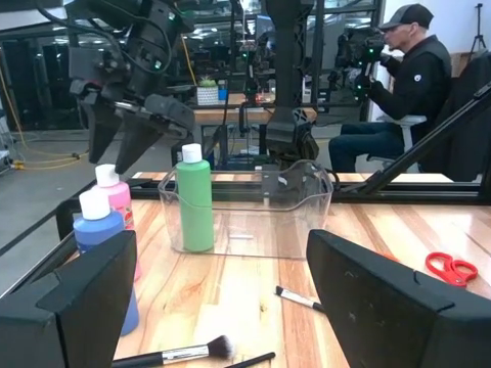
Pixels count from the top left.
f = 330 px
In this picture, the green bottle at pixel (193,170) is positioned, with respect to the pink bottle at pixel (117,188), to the right.
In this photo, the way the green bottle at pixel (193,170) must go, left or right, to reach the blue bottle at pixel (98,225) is left.
